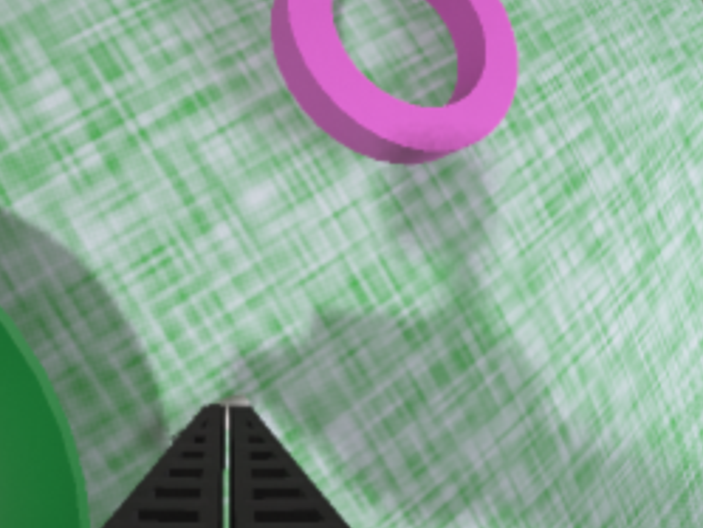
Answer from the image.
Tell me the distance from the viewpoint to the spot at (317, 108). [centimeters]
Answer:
Around 24.6 cm.
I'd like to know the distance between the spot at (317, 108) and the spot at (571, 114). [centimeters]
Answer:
Looks like 15.5 cm.
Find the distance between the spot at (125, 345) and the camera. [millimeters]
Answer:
The spot at (125, 345) sits about 216 mm away.
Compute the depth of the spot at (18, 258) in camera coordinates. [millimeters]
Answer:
202 mm from the camera.
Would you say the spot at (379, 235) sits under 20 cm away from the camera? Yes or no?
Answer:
No
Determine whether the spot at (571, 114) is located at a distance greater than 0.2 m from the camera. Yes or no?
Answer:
Yes
